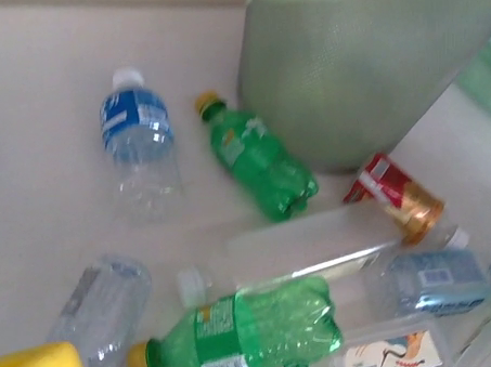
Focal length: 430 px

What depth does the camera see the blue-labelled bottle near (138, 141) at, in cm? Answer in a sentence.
I'd estimate 39.2 cm.

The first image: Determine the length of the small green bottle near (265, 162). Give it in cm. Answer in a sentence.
My estimate is 16.2 cm.

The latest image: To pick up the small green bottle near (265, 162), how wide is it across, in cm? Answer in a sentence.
I'd estimate 5.9 cm.

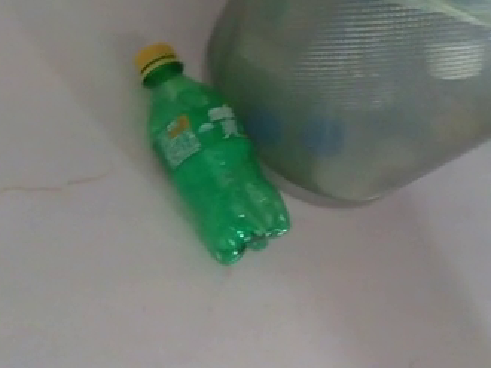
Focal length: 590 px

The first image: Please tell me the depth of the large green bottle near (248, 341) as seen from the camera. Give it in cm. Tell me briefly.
Depth: 30.0 cm.

